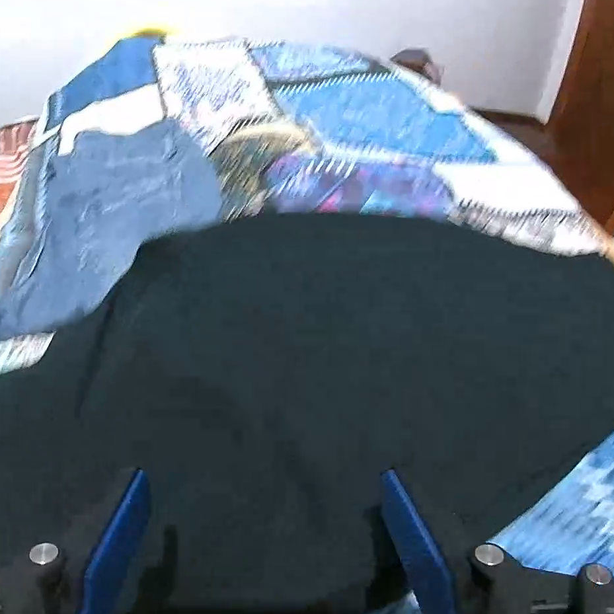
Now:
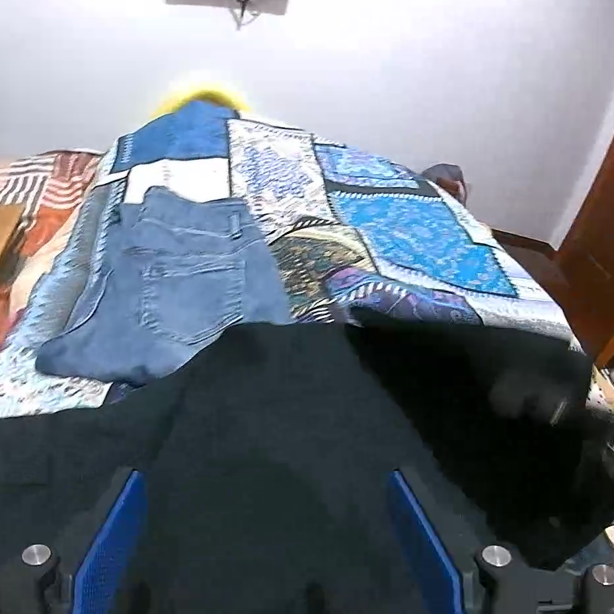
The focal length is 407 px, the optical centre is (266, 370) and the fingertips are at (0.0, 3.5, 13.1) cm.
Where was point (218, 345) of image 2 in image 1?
[136, 267]
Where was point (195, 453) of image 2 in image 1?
[123, 390]
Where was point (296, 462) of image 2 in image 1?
[234, 383]
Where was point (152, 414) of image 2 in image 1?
[77, 357]
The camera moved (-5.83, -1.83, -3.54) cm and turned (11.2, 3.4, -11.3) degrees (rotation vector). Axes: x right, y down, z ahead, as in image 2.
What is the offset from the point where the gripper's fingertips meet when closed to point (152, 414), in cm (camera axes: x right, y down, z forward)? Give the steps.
In image 1: (77, 357)
Lens distortion: too large to triangulate
Estimated depth: about 26.2 cm
Right of the camera: about -7.6 cm
Down from the camera: about 2.9 cm
From the fingertips = (right, down, depth) - fingertips = (-7.6, 2.9, 26.2) - (0.0, 3.5, 13.1) = (-7.6, -0.6, 13.1) cm
Between the fingers? no
